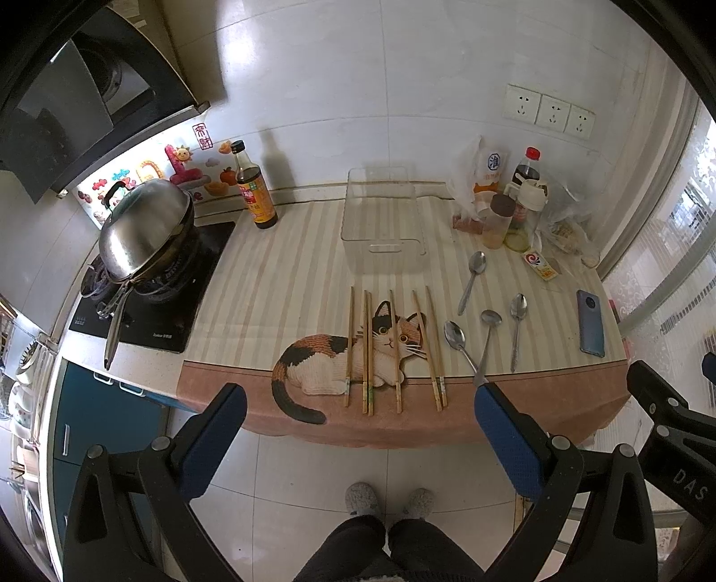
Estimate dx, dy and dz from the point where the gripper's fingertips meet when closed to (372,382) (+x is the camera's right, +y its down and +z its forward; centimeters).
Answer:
(1.9, 9.7, 31.8)

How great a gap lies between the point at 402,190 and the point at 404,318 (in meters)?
0.375

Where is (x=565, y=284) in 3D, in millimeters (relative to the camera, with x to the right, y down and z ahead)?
(486, -45, 517)

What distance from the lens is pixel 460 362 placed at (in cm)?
45.6

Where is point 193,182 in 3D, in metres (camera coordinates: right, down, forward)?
(-0.508, -0.367, 0.656)

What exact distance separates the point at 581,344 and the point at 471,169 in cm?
45.7

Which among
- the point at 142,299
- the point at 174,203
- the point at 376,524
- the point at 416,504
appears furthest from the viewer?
the point at 416,504

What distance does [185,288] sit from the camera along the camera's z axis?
0.595 m

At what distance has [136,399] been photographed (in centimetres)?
97.5

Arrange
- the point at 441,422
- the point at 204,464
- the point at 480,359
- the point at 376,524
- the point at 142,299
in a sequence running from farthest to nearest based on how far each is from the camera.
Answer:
the point at 376,524 > the point at 142,299 > the point at 480,359 > the point at 441,422 > the point at 204,464

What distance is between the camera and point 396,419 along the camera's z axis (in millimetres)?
415

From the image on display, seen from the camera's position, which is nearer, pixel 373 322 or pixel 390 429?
pixel 390 429

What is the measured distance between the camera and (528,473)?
61 mm

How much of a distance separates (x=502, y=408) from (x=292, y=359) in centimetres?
44.1

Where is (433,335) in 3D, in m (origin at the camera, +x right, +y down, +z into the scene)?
(0.133, 0.059, 0.487)

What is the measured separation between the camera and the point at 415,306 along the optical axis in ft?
1.709

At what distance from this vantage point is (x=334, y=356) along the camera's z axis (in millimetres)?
482

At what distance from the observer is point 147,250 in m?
0.454

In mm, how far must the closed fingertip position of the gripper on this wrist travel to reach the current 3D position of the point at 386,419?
327

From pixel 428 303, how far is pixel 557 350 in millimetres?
290

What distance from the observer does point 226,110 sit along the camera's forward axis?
0.477 m

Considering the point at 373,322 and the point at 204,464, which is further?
the point at 373,322

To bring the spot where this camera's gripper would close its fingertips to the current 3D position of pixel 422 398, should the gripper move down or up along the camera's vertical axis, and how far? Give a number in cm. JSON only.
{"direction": "down", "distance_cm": 12.2}

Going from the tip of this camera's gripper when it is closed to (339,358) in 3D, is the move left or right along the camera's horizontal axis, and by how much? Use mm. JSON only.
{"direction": "left", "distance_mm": 38}

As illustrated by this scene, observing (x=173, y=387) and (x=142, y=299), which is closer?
(x=173, y=387)

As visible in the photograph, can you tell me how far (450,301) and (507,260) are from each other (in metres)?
0.194

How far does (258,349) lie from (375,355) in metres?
0.226
